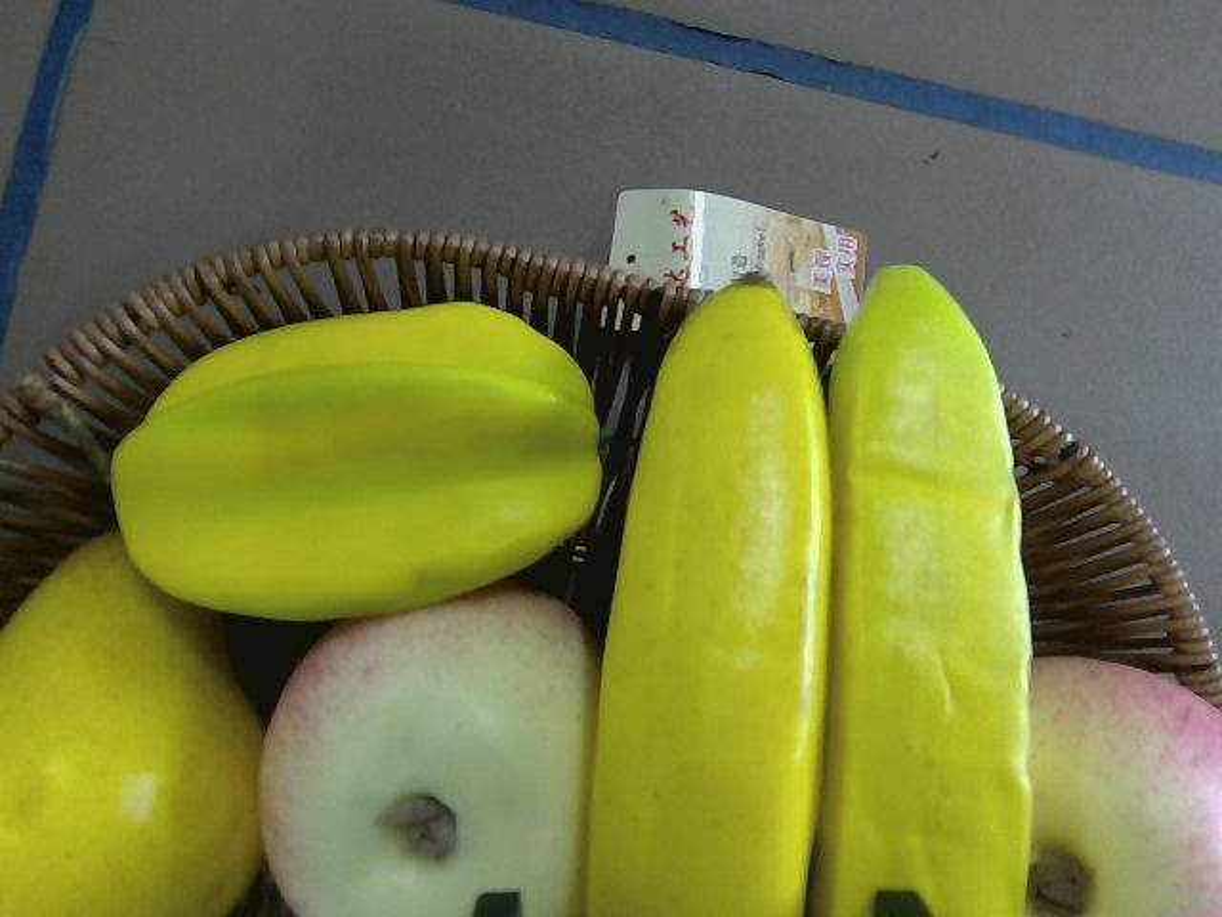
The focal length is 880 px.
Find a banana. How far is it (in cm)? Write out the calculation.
Location: (711, 705)
Opposite edges: (614, 595), (825, 609)
Size in pixels = sqrt((825 - 614)**2 + (609 - 595)**2) = 211 px
Physical size ~ 3.6 cm
Distance from the camera = focal length * physical size / size in pixels = 880 * 3.6 / 211 = 15.0 cm
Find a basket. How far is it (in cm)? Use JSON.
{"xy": [1114, 600], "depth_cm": 21.2}
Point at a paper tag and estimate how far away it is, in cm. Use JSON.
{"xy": [697, 239], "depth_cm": 24.0}
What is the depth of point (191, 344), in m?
0.20
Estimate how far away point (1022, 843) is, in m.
0.14
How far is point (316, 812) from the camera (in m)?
0.16
